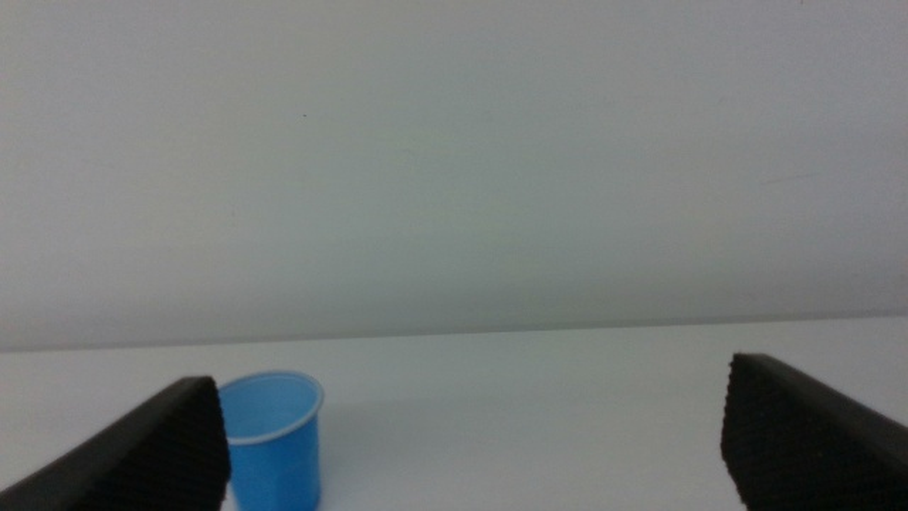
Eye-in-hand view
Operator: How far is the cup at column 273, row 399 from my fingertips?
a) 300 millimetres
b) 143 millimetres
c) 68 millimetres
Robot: a
